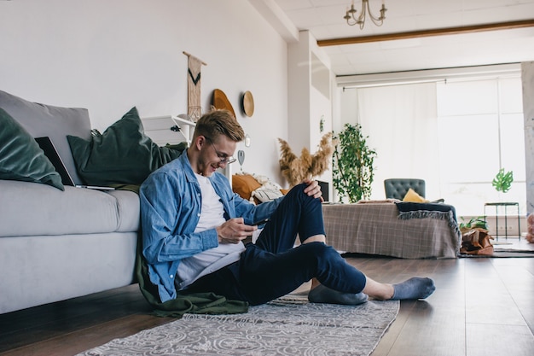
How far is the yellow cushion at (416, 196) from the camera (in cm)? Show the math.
Edge pixels: (402, 200), (428, 200)
Actual size ≈ 35.0 cm
Size in the image = 428 - 402 = 26 px
Focal length ≈ 550 px
Distance from the camera = focal length * actual size / size in the image = 550 * 35.0 / 26 = 740.4 cm
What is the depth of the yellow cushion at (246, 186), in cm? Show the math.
Edge pixels: (232, 174), (253, 191)
Actual size ≈ 24.7 cm
Size in the image = sqrt((253 - 232)^2 + (191 - 174)^2) = 27 px
Distance from the camera = focal length * actual size / size in the image = 550 * 24.7 / 27 = 503.1 cm
